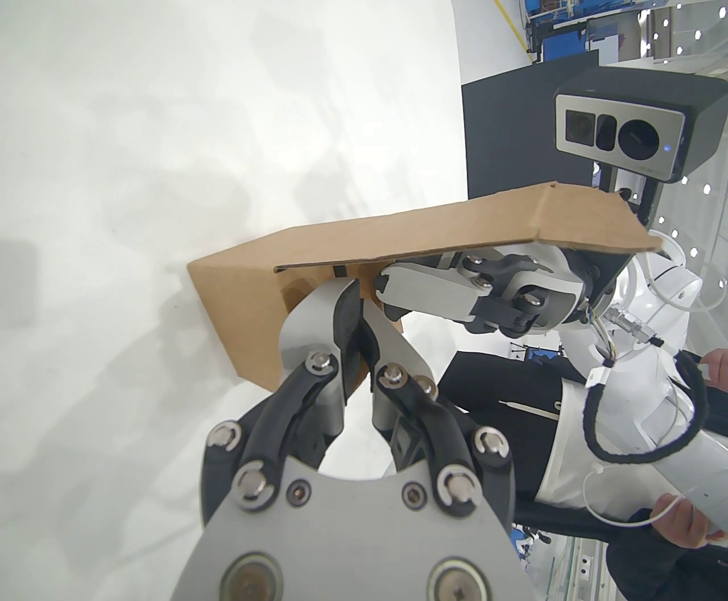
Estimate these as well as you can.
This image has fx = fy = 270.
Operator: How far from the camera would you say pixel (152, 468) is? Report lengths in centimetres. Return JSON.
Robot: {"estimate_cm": 14.5}
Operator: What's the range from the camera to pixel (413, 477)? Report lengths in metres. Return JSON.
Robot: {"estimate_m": 0.061}
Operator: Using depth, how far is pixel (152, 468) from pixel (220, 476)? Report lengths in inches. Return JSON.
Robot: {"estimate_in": 5.0}
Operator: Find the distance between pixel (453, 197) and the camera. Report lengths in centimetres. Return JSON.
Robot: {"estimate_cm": 45.1}
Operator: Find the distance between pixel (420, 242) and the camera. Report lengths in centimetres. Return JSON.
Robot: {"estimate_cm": 9.4}
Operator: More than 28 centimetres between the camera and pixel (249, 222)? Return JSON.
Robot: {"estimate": false}
